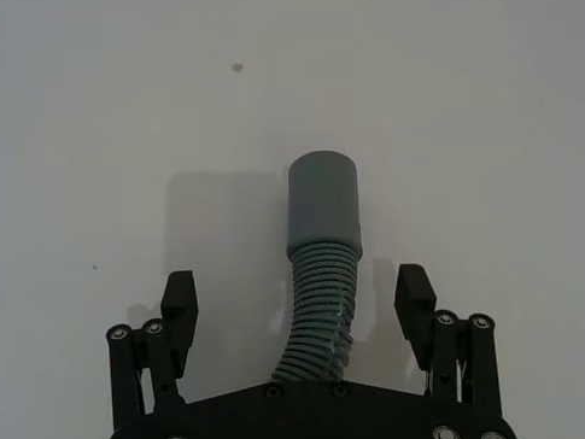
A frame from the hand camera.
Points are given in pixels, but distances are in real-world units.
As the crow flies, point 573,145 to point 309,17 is 5.9in.
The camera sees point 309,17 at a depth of 10.5in.
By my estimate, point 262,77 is 9.8in from the camera.
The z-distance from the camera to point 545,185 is 8.6in.
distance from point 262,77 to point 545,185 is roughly 5.8in
